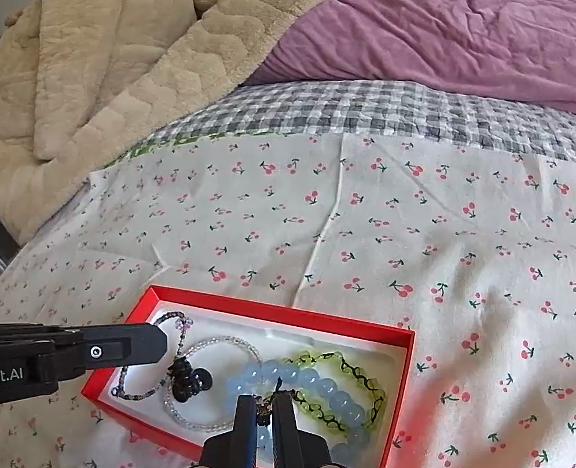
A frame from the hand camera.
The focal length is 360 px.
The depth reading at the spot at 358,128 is 39 centimeters.
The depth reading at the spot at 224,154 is 42 centimeters.
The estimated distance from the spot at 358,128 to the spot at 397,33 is 27 centimeters.
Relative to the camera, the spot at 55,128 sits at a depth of 60 centimeters.
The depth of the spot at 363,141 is 36 centimeters.
